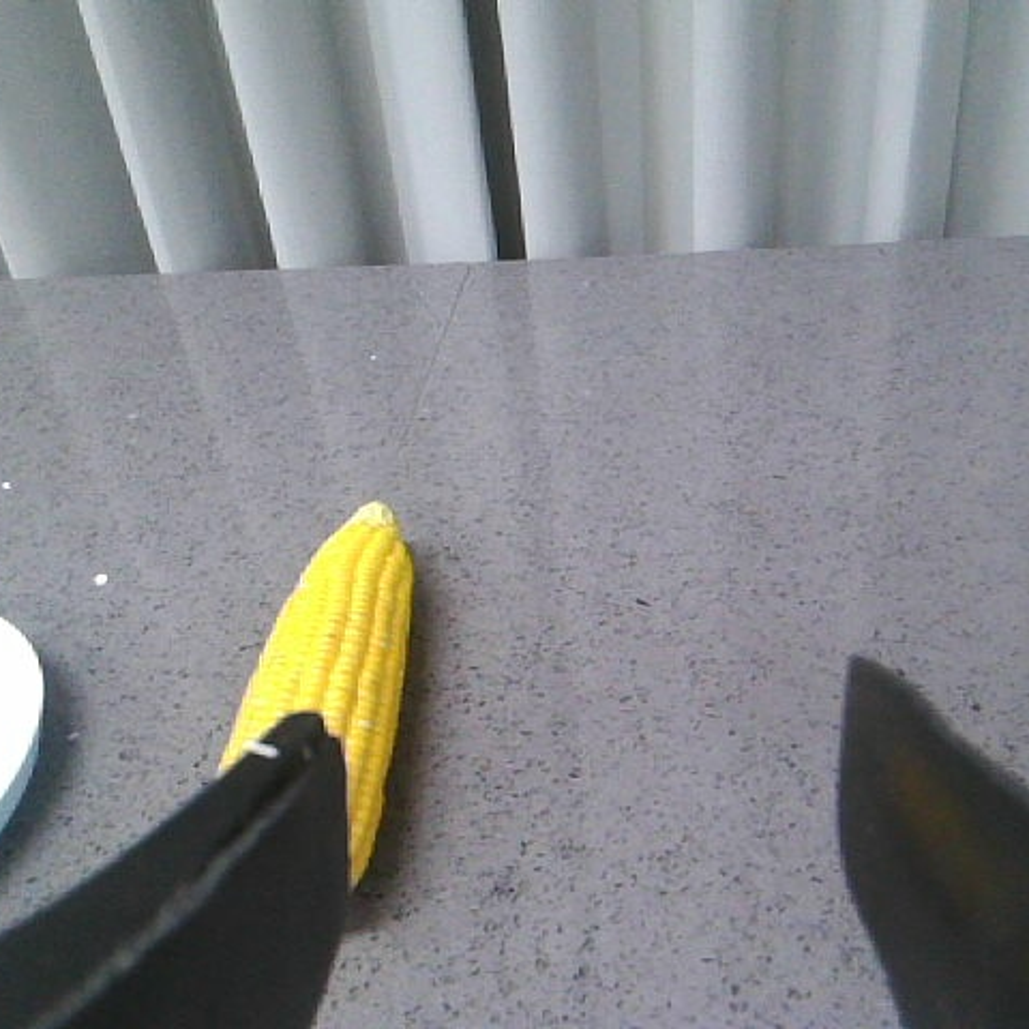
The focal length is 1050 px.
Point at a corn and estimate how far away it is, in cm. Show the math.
Pixel: (331, 663)
Endpoints: (258, 665), (400, 701)
Size in pixels = √((400 - 258)² + (701 - 665)²) = 146 px
Real size ≈ 4.6 cm
Depth = focal length × real size / size in pixels = 1050 × 4.6 / 146 = 33.1 cm
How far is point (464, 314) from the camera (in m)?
0.657
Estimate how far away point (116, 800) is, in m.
0.356
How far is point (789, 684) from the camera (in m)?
0.377
